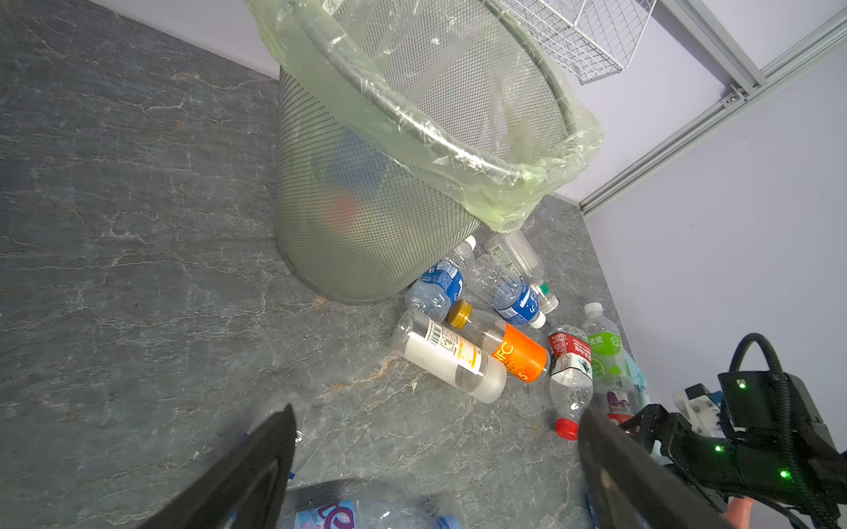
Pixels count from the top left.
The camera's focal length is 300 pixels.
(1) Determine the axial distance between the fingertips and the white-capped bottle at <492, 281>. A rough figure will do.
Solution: Still 13 in.
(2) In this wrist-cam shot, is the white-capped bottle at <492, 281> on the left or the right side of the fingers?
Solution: Right.
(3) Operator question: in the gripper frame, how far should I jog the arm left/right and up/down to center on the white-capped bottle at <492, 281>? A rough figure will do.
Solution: It's 4 in to the right and 6 in down in the gripper's frame.
